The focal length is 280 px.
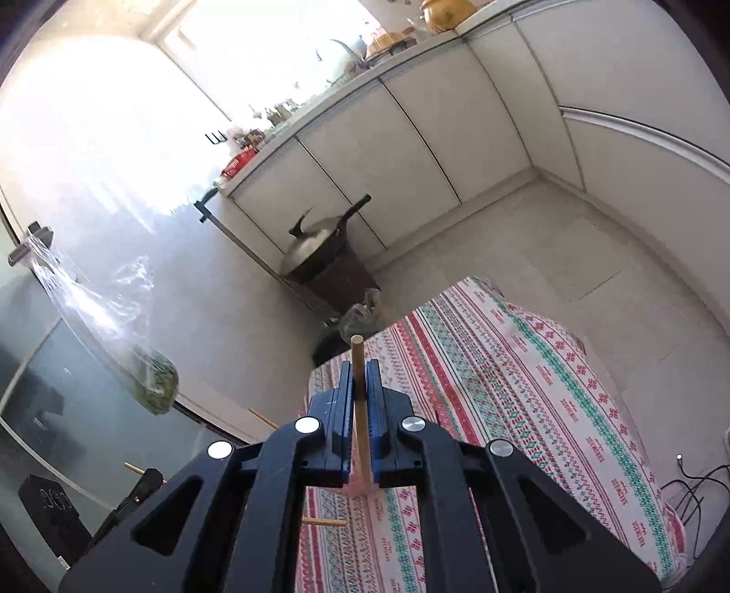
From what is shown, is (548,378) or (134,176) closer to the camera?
(548,378)

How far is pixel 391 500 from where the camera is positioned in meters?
0.35

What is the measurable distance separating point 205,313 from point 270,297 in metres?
0.34

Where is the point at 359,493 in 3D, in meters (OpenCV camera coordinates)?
(-0.002, 0.307, 0.376)

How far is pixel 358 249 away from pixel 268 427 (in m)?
0.89

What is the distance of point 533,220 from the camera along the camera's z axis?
91.8 centimetres

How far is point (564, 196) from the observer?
870mm

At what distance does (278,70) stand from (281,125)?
39.7 cm

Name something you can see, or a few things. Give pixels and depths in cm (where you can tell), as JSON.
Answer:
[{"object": "pink plastic basket", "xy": [358, 489], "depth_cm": 36.2}, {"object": "pale wooden chopstick", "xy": [360, 410]}]

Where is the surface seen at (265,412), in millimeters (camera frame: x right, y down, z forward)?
(-283, 329, 765)

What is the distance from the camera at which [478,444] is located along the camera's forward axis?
1.096ft

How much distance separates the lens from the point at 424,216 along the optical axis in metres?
1.19

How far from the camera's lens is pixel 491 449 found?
6.2 centimetres

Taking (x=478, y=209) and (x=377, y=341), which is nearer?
(x=377, y=341)

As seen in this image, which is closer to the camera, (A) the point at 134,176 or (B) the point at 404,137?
(A) the point at 134,176

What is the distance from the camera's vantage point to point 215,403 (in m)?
0.52

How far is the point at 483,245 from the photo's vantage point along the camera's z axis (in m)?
1.02

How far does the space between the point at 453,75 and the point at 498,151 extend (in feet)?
1.24
